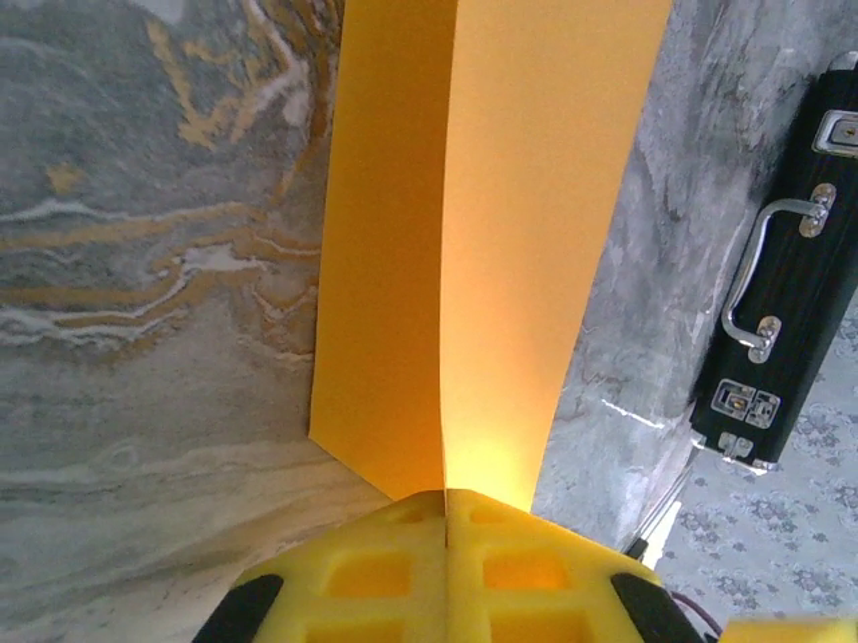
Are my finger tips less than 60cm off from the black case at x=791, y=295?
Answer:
Yes
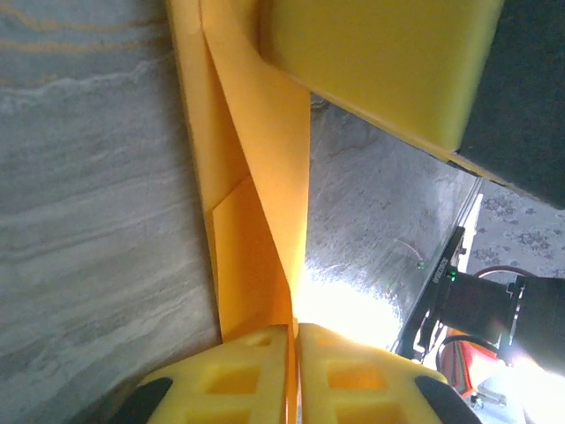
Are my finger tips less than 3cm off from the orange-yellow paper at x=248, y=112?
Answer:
No
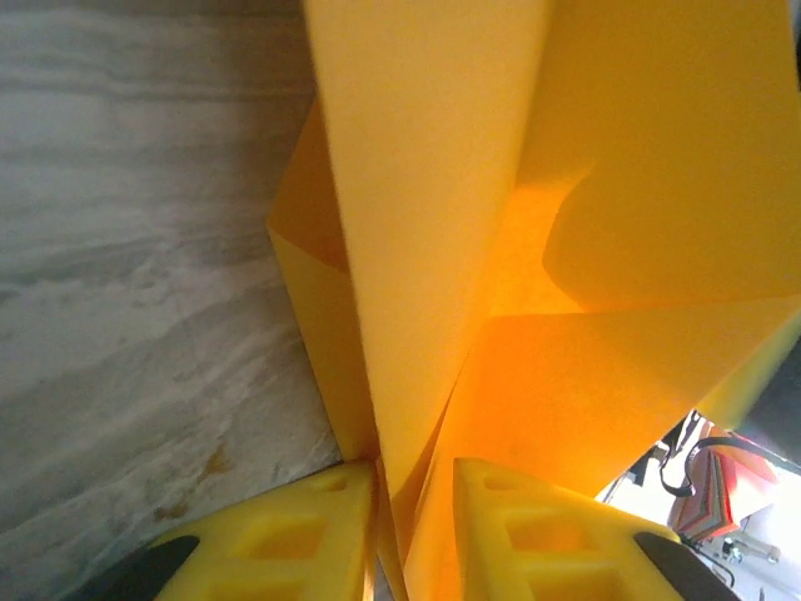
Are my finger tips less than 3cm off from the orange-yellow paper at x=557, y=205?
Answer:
No
